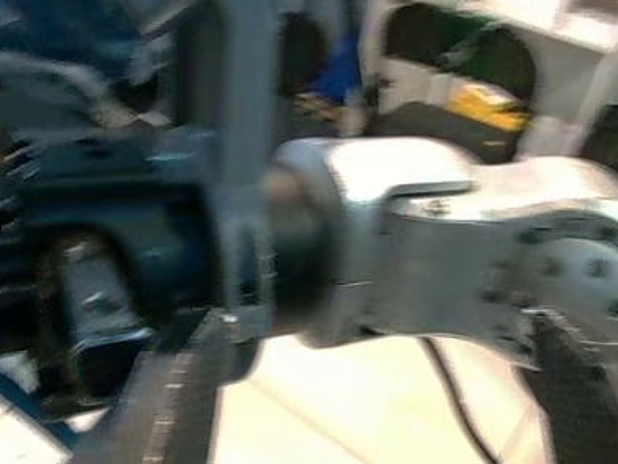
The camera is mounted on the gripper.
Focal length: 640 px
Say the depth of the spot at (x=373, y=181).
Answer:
~18.2 centimeters.
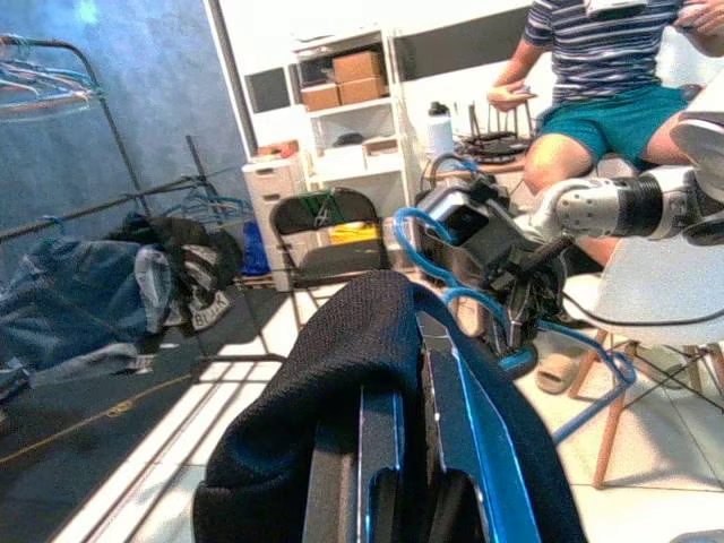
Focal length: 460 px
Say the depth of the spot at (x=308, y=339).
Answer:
~9.9 centimeters.
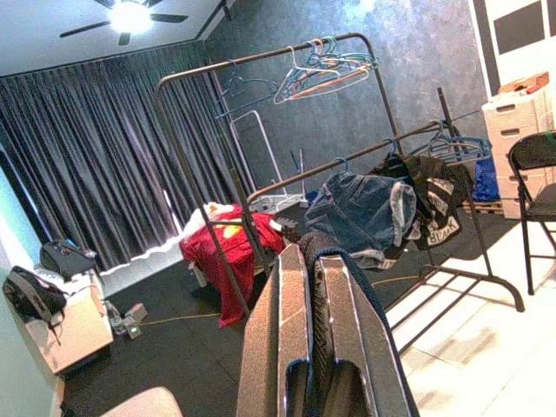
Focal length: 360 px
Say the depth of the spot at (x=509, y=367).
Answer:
~117.9 centimeters.
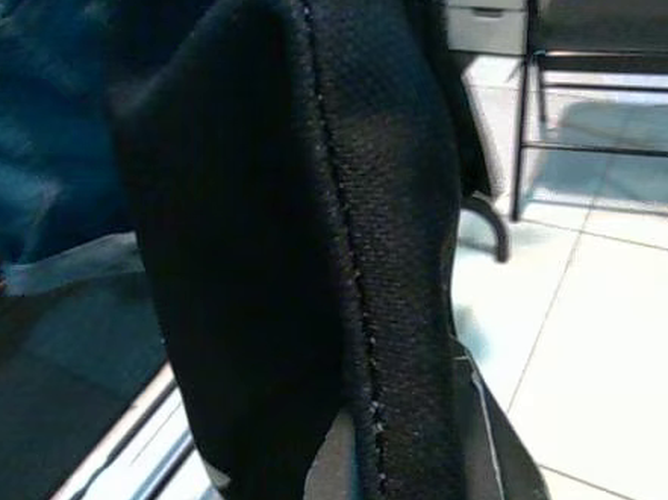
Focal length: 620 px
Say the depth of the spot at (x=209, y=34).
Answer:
~10.5 centimeters.
